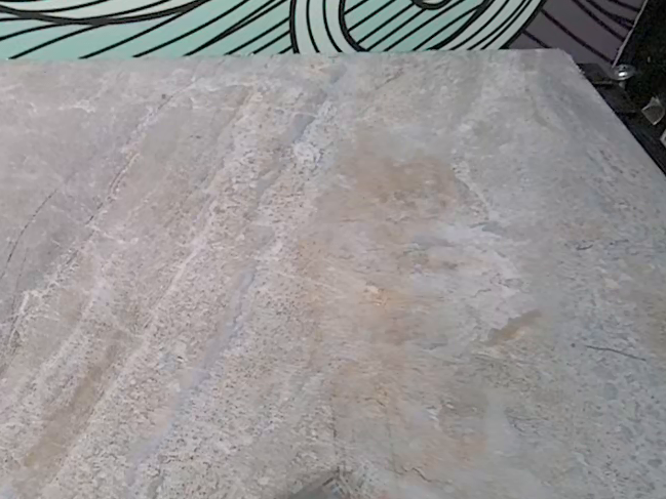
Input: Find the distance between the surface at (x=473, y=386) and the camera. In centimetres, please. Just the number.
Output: 25.9
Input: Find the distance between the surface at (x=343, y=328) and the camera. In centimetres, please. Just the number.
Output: 26.8
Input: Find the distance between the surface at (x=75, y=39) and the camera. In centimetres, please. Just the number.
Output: 41.3
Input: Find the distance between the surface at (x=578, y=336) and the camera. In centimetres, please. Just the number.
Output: 28.7
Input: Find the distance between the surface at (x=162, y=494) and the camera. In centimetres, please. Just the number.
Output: 20.0
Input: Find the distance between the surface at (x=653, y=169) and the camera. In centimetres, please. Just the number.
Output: 38.0
